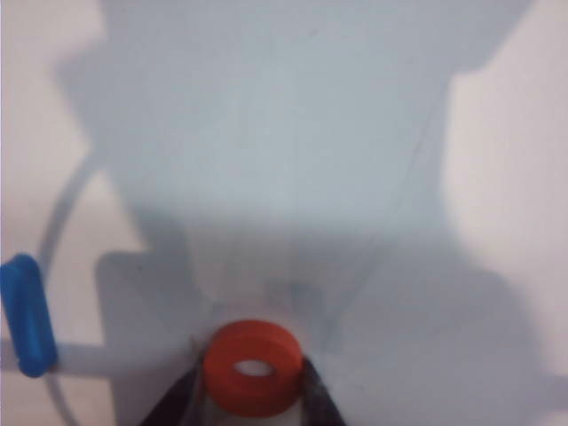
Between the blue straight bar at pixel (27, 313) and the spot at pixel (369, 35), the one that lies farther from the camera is the blue straight bar at pixel (27, 313).
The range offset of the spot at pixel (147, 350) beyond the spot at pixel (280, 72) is 2.3 centimetres.
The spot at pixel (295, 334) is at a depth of 9.4 centimetres.
